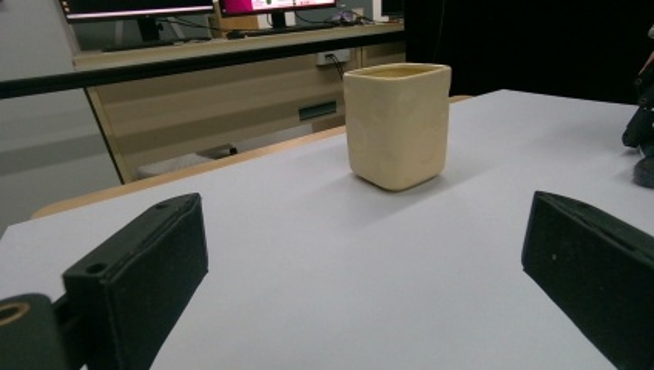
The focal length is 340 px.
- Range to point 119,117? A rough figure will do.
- 124 cm
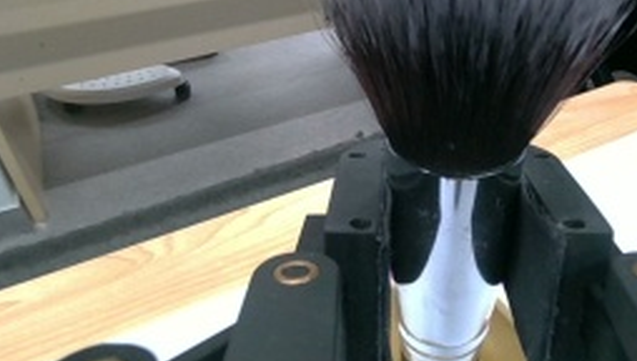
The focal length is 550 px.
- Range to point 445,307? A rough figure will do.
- 10 cm
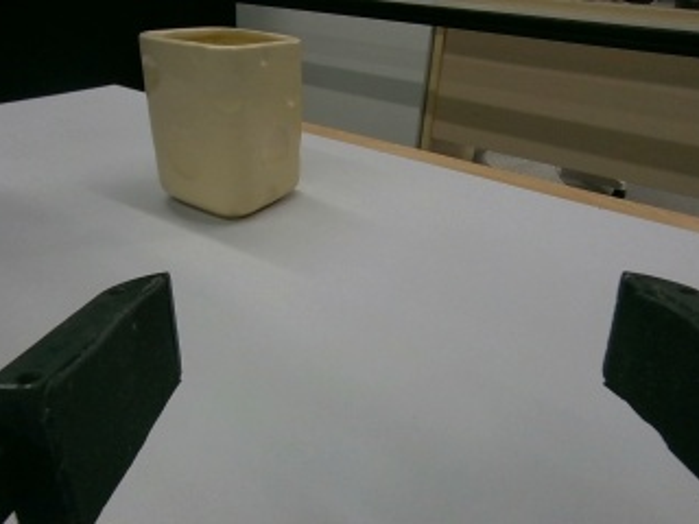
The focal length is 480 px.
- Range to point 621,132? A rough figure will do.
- 125 cm
